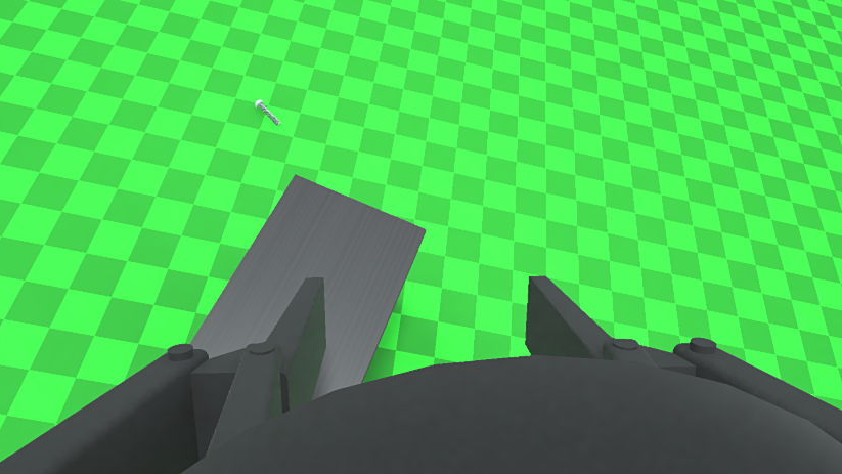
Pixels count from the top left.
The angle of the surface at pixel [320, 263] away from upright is 90°.
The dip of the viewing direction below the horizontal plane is 57°.
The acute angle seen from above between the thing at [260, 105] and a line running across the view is 46°.
